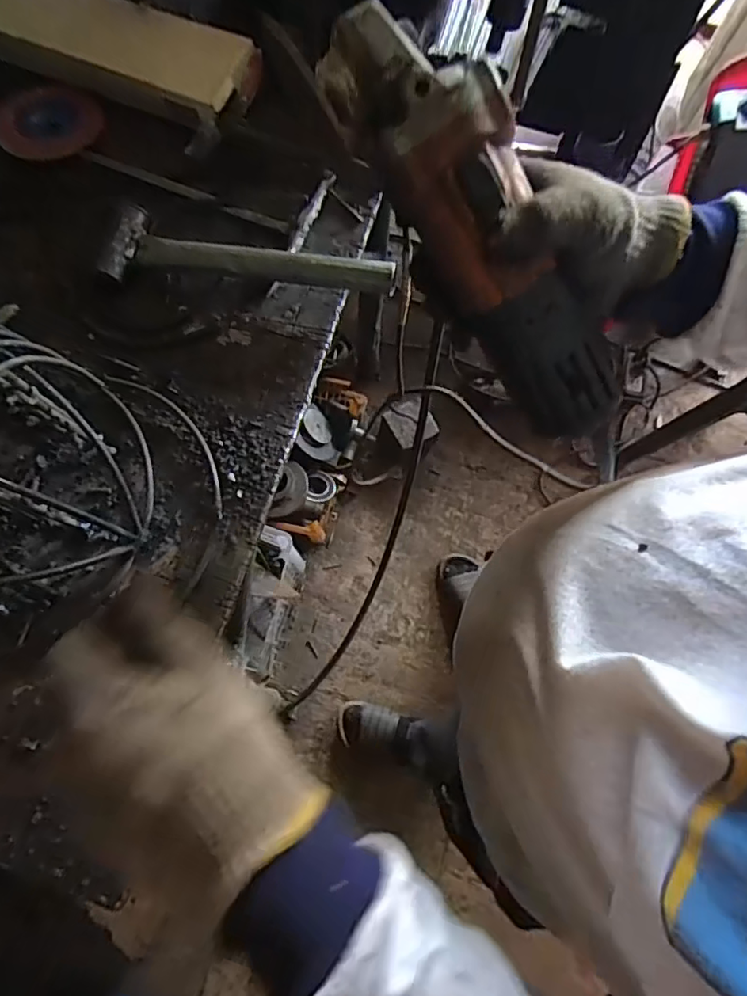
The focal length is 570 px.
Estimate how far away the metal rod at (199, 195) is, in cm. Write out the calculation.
Edge pixels: (86, 155), (288, 231)
Actual span: about 18.7 cm
Span in the image = sqrt((288 - 86)^2 + (231 - 155)^2) = 216 px
Depth = focal length * actual span / span in the image = 570 * 18.7 / 216 = 49.3 cm
